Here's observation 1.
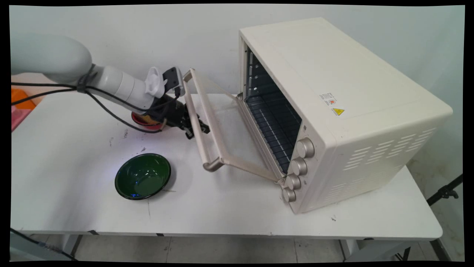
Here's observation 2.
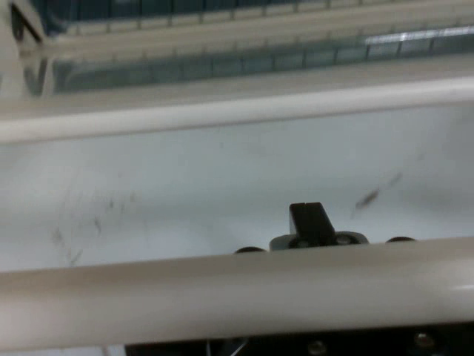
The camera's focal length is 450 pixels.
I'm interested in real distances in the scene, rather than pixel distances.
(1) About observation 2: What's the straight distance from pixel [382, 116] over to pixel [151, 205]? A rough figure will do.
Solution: Approximately 17 cm
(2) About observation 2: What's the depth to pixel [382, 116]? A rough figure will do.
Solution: Approximately 31 cm
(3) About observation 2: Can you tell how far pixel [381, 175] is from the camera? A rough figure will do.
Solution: Approximately 29 cm
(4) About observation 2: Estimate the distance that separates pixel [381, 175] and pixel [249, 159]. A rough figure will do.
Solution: Approximately 9 cm
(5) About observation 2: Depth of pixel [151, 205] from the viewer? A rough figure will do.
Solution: Approximately 30 cm
